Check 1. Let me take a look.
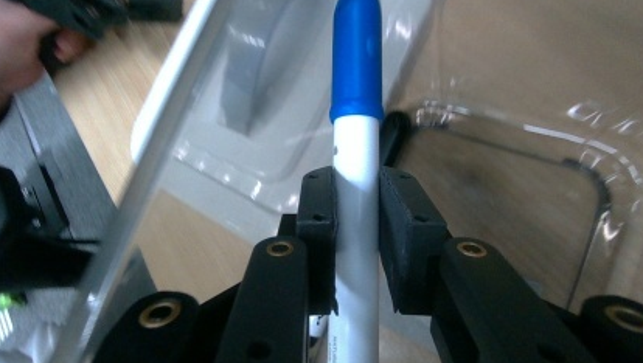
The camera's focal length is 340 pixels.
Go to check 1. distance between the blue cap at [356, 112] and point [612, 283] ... 5.9 inches
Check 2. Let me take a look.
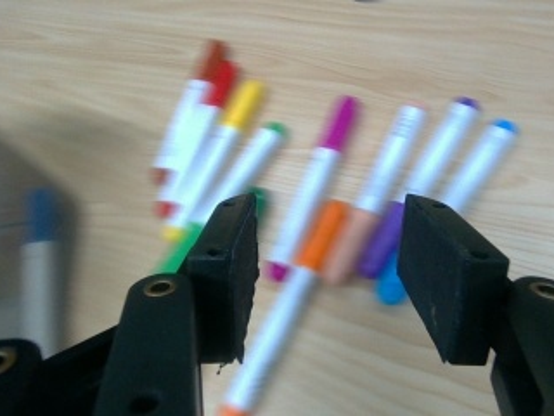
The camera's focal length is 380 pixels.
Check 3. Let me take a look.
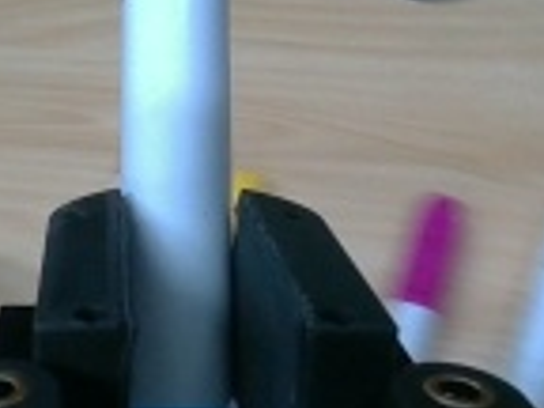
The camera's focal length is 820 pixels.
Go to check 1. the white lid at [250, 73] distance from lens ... 8.2 inches
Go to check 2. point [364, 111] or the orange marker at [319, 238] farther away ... point [364, 111]
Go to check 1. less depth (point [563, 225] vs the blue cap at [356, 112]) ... the blue cap at [356, 112]
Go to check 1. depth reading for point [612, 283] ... 6.0 inches
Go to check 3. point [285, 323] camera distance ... 3.3 inches
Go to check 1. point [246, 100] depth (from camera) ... 8.8 inches
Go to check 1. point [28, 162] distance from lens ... 54.3 inches
